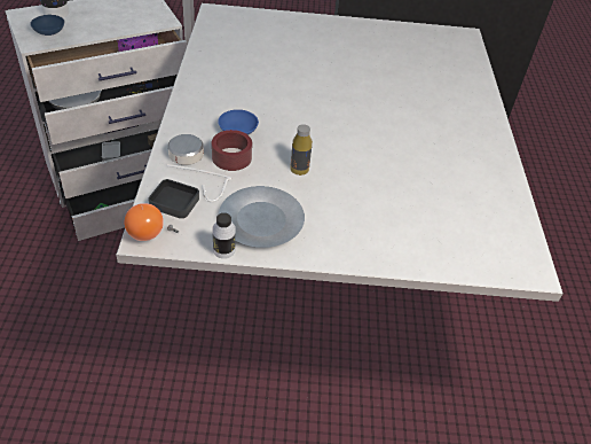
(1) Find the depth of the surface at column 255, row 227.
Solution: 1.38 meters
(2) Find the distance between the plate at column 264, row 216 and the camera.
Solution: 1.41 meters
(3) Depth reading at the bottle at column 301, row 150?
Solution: 1.46 meters
